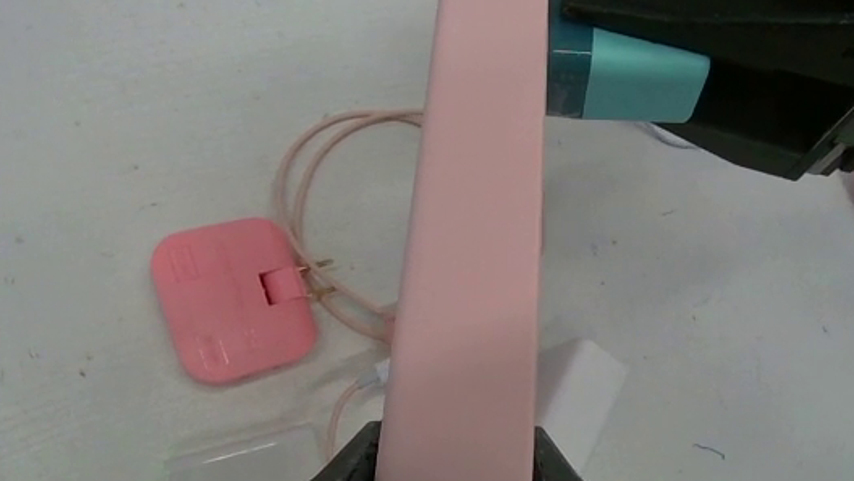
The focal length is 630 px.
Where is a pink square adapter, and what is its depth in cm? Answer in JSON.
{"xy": [227, 279], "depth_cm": 26.0}
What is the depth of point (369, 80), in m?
0.322
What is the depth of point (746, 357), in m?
0.390
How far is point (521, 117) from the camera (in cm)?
13.1
